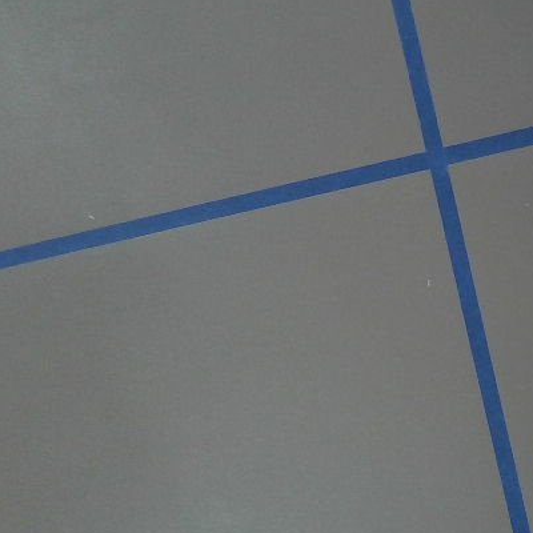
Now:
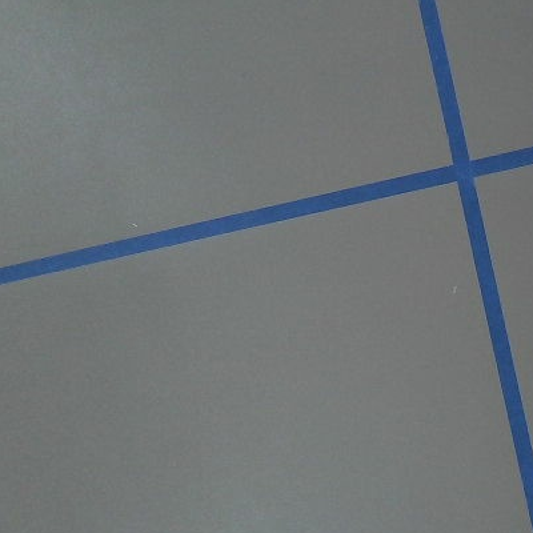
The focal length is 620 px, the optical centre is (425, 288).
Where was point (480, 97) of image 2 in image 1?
[454, 80]
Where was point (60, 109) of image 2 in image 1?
[9, 95]
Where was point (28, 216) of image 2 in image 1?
out of view
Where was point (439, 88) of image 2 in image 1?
[410, 70]
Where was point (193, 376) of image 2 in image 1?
[157, 375]
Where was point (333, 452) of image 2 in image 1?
[305, 452]
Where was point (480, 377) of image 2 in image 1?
[456, 374]
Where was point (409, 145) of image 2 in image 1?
[380, 131]
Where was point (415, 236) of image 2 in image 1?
[387, 227]
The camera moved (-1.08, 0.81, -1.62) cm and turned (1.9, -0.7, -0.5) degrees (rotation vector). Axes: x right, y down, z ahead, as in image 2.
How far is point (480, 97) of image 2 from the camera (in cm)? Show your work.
Same point in image 1: (454, 80)
Lens distortion: small
Without the rotation = (454, 80) rotated by (-1.9, 0.7, 0.5) degrees = (463, 103)
Parallax in x = 463 - 480 = -17 px
Pixels from centre = 463 - 425 = 38 px
Depth = (focal length · move right - pixels from centre · move ahead) / parallax = (620 · (-1.08) - 38 · (-1.62)) / (-17) = (-669.6 - (-61.56)) / (-17) = -608.04 / (-17) = 35.8 cm
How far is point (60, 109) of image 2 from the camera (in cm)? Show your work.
Same point in image 1: (9, 95)
Lens distortion: small
Without the rotation = (9, 95) rotated by (-1.9, 0.7, 0.5) degrees = (25, 115)
Parallax in x = 25 - 60 = -35 px
Pixels from centre = 25 - 425 = -400 px
Depth = (focal length · move right - pixels from centre · move ahead) / parallax = (620 · (-1.08) - (-400) · (-1.62)) / (-35) = (-669.6 - 648) / (-35) = -1317.6 / (-35) = 37.6 cm
